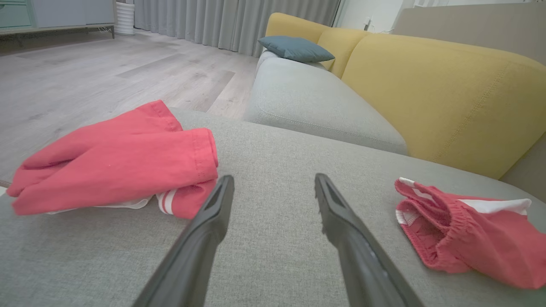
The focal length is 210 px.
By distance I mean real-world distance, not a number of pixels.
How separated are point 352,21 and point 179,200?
2.971m

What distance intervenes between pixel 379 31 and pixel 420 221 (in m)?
2.060

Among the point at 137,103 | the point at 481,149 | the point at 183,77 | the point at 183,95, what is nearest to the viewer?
the point at 481,149

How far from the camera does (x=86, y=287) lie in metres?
0.151

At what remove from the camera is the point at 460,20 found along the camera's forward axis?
3.272ft

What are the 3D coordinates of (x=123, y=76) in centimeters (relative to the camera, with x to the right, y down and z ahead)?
(-108.5, -62.5, 146.7)

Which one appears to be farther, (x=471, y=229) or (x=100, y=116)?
(x=100, y=116)

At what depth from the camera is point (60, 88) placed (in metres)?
1.114

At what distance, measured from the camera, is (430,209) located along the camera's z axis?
24.4 cm

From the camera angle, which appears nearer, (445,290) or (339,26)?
(445,290)

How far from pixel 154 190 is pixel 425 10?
71.85 inches

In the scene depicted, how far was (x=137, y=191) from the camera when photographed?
0.584ft

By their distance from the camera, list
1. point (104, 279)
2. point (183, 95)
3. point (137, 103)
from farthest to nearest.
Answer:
point (183, 95) → point (137, 103) → point (104, 279)

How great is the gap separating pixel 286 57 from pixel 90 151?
157.6 centimetres

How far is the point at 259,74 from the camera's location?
109.0cm

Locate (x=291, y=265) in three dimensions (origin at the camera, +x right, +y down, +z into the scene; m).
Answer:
(0.018, 0.099, 0.198)

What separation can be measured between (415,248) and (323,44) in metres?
2.390

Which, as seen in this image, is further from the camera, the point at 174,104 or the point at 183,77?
the point at 183,77

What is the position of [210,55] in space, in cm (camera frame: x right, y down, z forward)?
(-83.5, -142.4, 273.4)

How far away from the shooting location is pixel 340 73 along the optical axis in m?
1.621

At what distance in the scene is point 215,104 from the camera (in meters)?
1.438

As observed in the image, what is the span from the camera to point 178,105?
1276 mm

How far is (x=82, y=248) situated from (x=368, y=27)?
8.254ft
